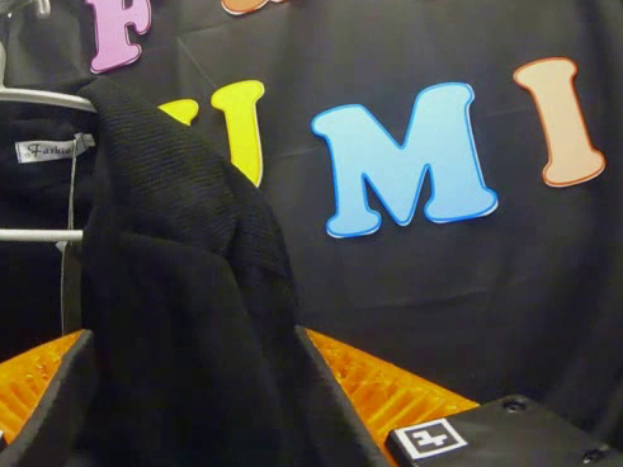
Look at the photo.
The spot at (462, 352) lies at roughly 790 mm from the camera.
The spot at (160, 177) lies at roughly 214 mm from the camera.
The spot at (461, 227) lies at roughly 771 mm from the camera.
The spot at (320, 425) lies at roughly 116 mm from the camera.
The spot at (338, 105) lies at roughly 798 mm from the camera.
